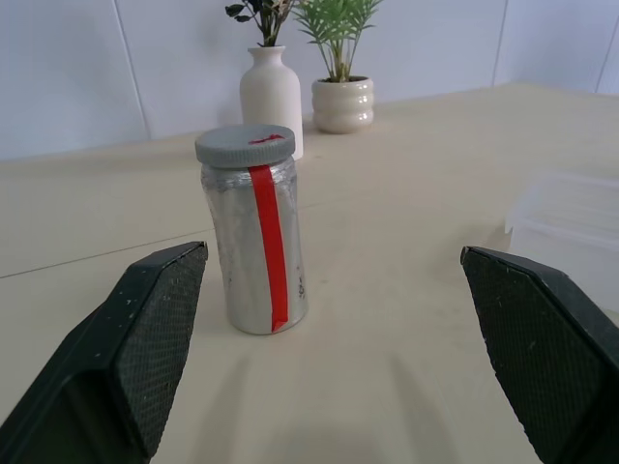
Is the surface at (127,101) located more distant from the camera compared to the surface at (566,69)? Write 1 for yes and 0 for no.
Answer: 0
Say how much deeper the surface at (407,281) sits than the surface at (195,303).
Answer: 6.5 inches
the surface at (268,106) further from lens than the surface at (169,390)
Write 1 for yes and 0 for no.
Answer: 1
need distance the surface at (268,106) to the surface at (407,281)
Answer: 13.1 inches
